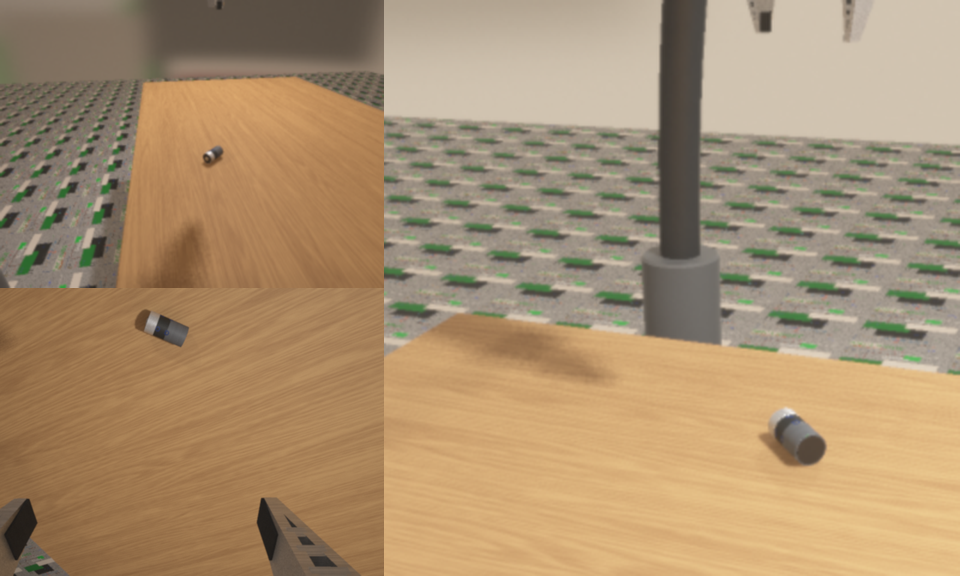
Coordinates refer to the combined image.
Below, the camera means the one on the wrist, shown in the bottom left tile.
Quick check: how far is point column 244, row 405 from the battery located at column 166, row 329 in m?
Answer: approx 0.161 m
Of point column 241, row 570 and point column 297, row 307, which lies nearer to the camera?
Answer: Point column 297, row 307 is the nearer one.
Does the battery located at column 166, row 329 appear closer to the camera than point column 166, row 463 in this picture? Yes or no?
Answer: yes
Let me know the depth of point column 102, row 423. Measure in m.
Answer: 0.431 m.
